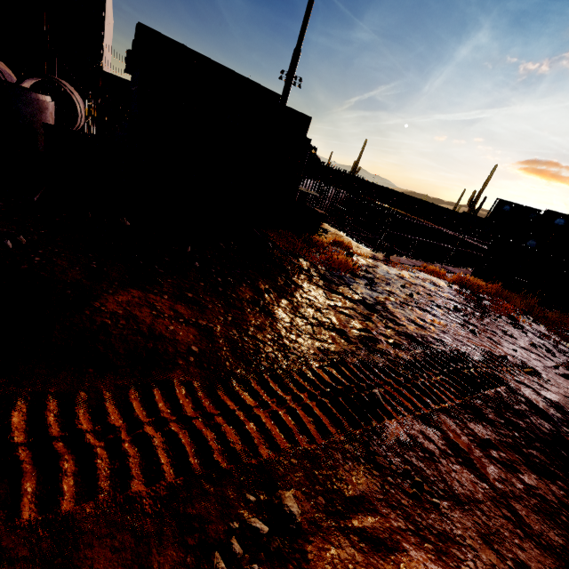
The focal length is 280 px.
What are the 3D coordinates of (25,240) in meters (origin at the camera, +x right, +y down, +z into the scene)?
(-2.93, -0.50, 3.22)

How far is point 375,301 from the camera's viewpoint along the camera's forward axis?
5289 millimetres

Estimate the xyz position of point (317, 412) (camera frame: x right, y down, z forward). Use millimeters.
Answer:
(269, 1030, 2297)

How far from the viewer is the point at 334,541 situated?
60.4 inches

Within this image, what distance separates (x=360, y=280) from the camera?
614 centimetres

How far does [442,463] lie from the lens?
2.34m

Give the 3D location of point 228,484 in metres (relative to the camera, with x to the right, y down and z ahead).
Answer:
(-0.33, 1.18, 1.67)

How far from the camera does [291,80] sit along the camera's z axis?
12141 mm

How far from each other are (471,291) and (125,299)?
346 inches

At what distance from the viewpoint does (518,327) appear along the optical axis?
6.75m

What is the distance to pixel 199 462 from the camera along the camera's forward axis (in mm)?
1703

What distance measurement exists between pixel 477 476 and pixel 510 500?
25 centimetres

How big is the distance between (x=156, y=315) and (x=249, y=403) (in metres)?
1.27

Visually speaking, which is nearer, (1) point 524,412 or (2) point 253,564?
(2) point 253,564

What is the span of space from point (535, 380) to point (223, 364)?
4766mm

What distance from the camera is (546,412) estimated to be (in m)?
3.51

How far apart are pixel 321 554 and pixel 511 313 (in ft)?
28.2

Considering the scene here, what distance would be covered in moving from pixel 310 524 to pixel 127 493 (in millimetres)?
1006

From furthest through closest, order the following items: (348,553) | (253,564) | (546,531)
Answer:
1. (546,531)
2. (348,553)
3. (253,564)

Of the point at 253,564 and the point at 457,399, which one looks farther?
the point at 457,399

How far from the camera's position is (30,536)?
1.23 metres

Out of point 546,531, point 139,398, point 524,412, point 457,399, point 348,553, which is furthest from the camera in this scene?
point 524,412

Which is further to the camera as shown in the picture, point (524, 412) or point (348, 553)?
point (524, 412)
